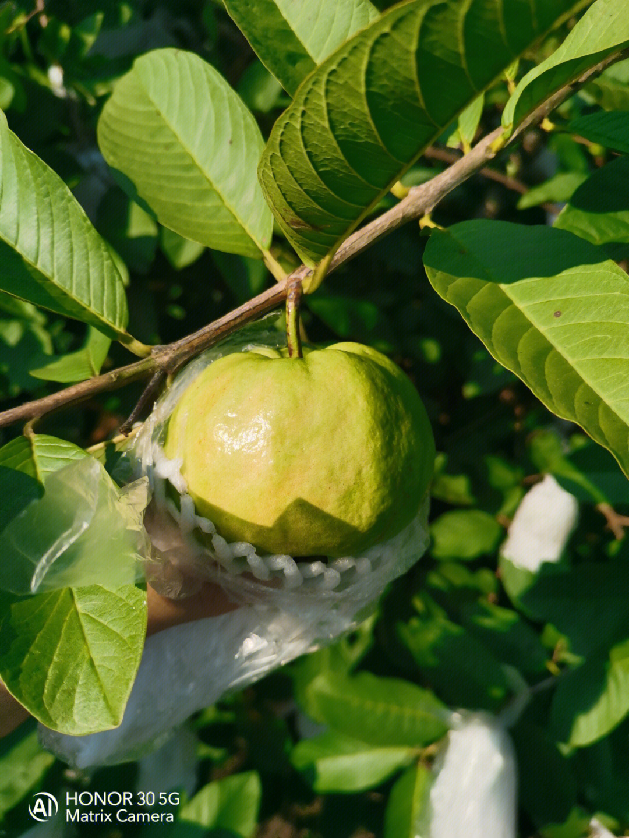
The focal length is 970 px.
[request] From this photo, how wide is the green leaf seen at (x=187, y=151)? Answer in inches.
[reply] 2.0 inches.
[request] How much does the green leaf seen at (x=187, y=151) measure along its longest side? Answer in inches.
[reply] 3.1 inches.
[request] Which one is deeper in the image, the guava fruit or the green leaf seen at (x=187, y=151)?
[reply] The green leaf.
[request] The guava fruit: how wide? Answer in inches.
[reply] 3.2 inches.
